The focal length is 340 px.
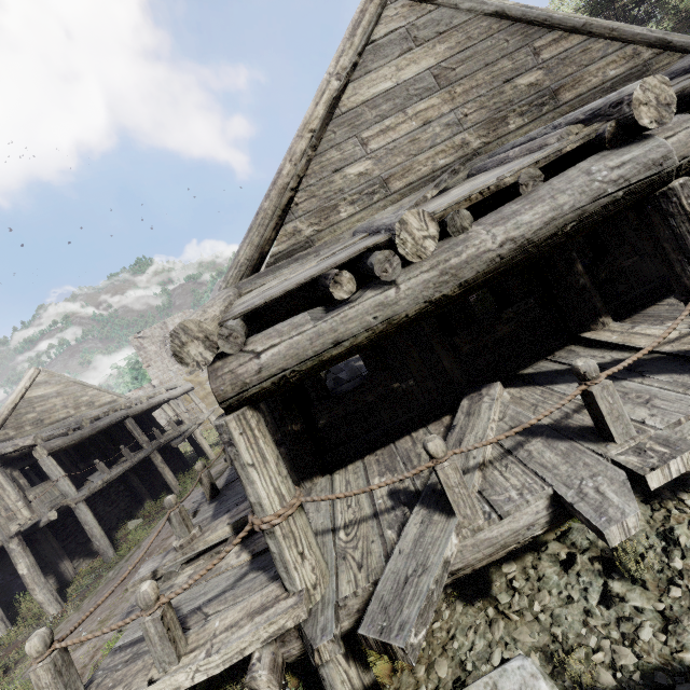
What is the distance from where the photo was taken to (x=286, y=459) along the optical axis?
4.98 m

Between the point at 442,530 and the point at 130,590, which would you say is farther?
the point at 130,590

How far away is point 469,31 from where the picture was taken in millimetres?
5285

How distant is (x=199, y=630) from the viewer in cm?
327

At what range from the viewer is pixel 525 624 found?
3.44 m

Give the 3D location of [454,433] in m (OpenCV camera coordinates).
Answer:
(1.34, 1.09, 4.22)

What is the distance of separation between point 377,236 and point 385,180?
2.52 m

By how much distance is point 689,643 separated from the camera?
2613 mm

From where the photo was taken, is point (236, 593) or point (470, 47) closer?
point (236, 593)

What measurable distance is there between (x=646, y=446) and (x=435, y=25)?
248 inches

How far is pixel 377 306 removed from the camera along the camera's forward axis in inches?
121

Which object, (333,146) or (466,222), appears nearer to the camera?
(466,222)

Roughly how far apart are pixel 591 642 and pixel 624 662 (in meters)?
0.26

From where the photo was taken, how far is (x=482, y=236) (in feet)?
10.1

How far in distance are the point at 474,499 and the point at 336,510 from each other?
1714 mm

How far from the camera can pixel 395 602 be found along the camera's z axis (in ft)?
8.55

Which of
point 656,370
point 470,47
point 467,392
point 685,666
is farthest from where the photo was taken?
point 470,47

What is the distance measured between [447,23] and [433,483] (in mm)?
6596

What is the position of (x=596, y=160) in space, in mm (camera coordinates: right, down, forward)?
(2277, -1673, 3121)

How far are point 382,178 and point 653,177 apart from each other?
3.46m

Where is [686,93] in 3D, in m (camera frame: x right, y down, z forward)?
(3.44, -2.54, 3.48)

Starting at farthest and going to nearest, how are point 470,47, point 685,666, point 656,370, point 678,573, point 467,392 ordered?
point 470,47
point 467,392
point 656,370
point 678,573
point 685,666

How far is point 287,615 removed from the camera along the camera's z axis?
9.36 feet
